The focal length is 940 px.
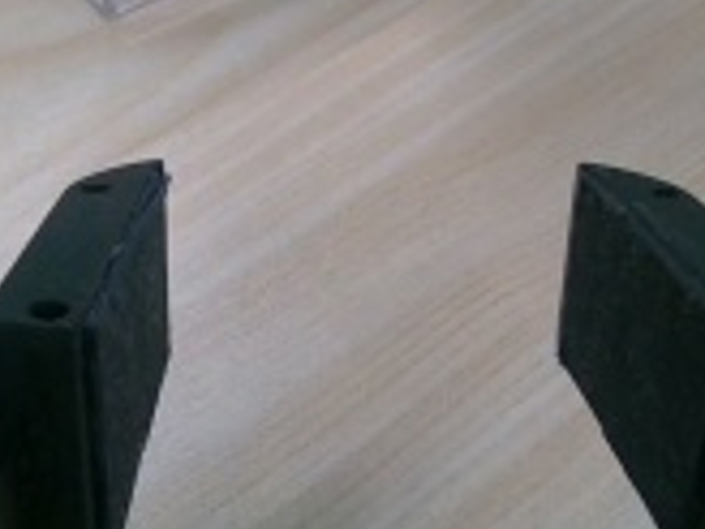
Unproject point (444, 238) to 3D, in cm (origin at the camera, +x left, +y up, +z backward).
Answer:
(-1.6, 0.5, -17.0)

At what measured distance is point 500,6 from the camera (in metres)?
0.20

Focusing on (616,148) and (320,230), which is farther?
(616,148)

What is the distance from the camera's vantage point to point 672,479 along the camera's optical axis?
0.09 metres

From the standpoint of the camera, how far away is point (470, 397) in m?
0.15

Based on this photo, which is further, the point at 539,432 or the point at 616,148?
the point at 616,148

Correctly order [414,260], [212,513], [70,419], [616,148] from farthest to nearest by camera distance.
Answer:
[616,148]
[414,260]
[212,513]
[70,419]

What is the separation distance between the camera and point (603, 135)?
0.19 meters

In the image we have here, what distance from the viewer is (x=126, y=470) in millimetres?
86

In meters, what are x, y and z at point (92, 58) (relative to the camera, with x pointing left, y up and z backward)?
(0.051, 0.040, -0.179)

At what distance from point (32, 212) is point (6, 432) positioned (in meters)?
0.09

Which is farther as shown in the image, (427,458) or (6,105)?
(6,105)

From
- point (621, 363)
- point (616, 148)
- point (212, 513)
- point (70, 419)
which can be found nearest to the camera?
point (70, 419)

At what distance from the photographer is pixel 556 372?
6.30 inches

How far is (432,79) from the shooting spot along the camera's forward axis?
7.48 inches

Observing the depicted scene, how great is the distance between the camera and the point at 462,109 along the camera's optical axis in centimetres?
18.7

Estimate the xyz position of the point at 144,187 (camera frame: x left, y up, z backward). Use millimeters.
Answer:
(23, 8, -100)

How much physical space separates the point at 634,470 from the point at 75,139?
0.382 ft

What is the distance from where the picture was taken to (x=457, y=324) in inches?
6.36

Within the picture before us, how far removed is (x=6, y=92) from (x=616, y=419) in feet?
0.42

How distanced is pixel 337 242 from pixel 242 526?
5.3 cm

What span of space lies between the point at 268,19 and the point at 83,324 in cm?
12.8

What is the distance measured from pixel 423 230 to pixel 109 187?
0.264ft
